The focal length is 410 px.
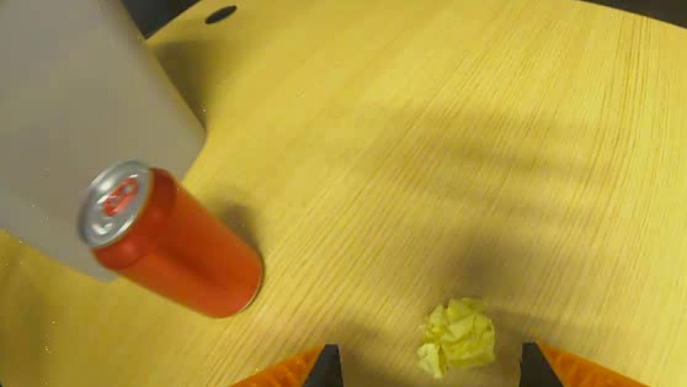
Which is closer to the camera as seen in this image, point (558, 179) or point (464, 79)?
point (558, 179)

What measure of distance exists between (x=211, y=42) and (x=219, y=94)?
0.447 ft

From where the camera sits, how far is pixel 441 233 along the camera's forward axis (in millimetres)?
229

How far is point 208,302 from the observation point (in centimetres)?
20.6

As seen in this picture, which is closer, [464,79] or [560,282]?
[560,282]

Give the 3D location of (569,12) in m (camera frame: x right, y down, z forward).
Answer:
(0.232, -0.221, 0.325)

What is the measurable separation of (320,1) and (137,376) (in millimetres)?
481

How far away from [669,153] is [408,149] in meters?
0.20

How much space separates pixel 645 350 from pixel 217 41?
1.773 feet

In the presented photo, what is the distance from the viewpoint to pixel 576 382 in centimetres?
9.7

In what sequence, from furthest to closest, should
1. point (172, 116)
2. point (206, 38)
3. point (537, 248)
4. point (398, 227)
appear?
point (206, 38) > point (172, 116) > point (398, 227) > point (537, 248)

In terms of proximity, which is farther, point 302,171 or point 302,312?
point 302,171

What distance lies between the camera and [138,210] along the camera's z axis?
0.16 metres

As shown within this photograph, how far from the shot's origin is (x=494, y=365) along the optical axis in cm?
17.6

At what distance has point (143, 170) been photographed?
170 mm

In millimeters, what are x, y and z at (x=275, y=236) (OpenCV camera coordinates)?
(-47, 32, 261)

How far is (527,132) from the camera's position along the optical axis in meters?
0.25

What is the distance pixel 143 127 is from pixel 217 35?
26.2 centimetres

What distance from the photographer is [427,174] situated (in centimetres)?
25.6

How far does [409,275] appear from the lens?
8.68 inches

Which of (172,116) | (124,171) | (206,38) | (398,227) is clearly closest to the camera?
(124,171)

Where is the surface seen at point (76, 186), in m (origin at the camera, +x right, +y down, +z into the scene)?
(-0.192, -0.004, 0.233)

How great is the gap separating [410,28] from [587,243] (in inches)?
11.27
